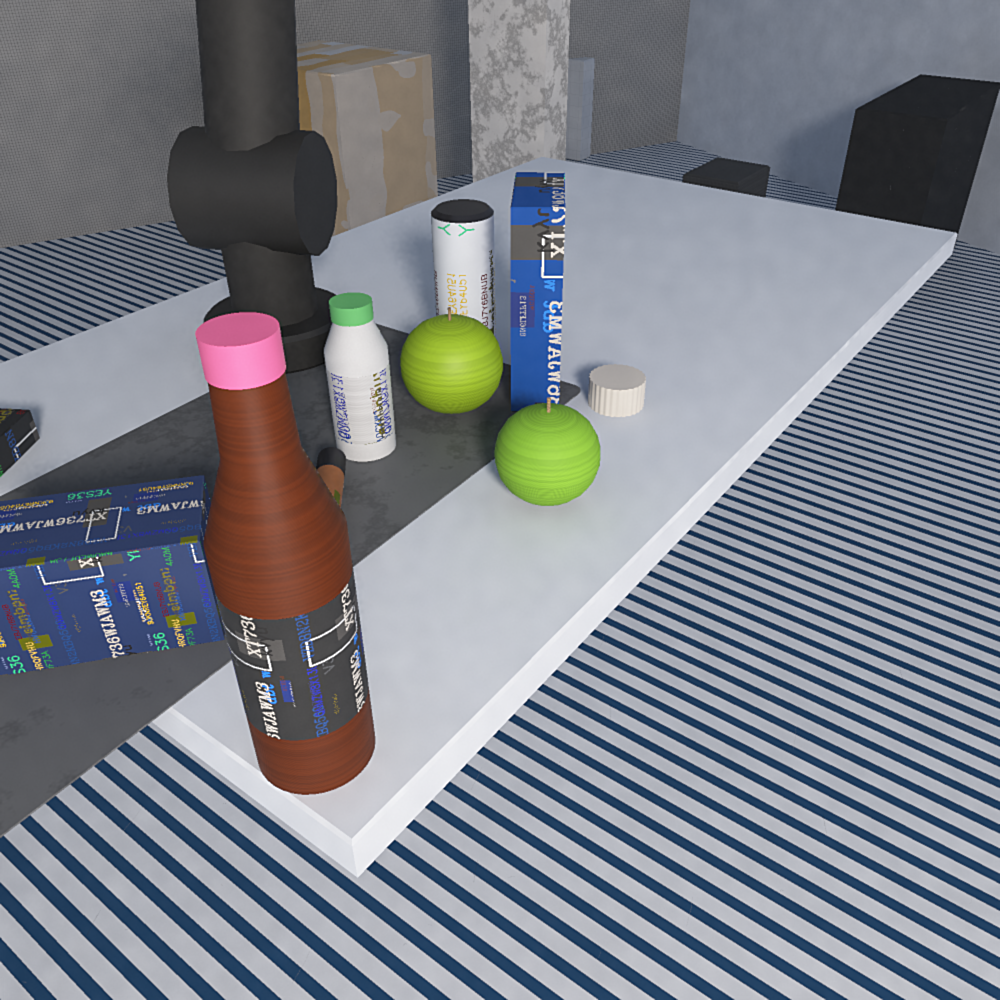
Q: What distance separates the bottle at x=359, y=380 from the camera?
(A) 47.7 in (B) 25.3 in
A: B
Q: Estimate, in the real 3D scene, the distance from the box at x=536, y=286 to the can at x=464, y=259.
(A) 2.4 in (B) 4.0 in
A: B
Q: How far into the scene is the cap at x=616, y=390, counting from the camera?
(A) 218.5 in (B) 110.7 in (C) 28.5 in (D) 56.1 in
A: C
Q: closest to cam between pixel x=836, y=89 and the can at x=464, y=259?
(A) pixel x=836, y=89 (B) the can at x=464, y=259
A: B
